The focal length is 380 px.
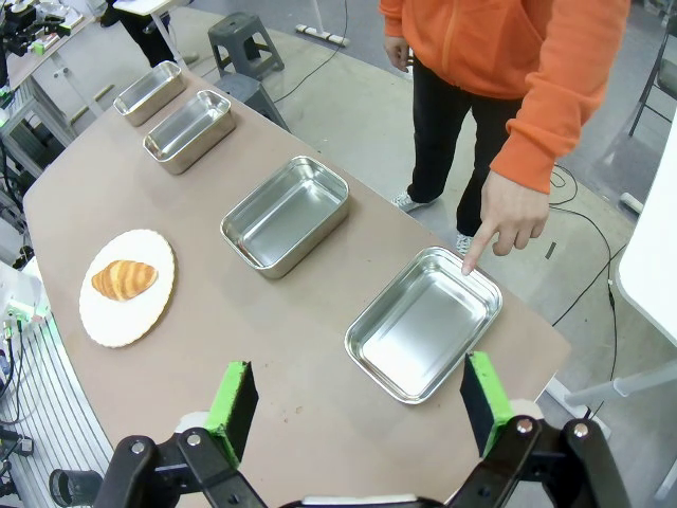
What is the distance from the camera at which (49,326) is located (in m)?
0.791

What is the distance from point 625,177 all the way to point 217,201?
186.8cm

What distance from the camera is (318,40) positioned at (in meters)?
2.381

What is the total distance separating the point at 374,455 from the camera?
0.434 m

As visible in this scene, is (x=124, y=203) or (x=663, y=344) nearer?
(x=124, y=203)

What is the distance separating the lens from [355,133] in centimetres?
190.9

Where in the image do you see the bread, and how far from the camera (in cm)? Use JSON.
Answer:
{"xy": [125, 279], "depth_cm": 57.0}

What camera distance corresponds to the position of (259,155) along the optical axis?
0.685 metres

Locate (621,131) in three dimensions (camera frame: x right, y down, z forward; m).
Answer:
(1.553, -0.714, 1.609)

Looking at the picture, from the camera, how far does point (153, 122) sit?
2.646 ft

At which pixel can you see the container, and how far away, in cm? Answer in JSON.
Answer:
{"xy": [423, 323], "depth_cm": 49.9}

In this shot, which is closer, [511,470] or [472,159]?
[511,470]

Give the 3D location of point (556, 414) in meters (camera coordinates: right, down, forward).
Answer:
(0.797, 0.558, 1.165)

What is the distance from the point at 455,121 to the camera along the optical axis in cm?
107.6

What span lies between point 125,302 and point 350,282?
39.3cm

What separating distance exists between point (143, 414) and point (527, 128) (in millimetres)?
671

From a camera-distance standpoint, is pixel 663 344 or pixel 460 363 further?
pixel 663 344

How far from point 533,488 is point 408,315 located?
1.125m

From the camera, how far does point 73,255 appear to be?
2.210 ft
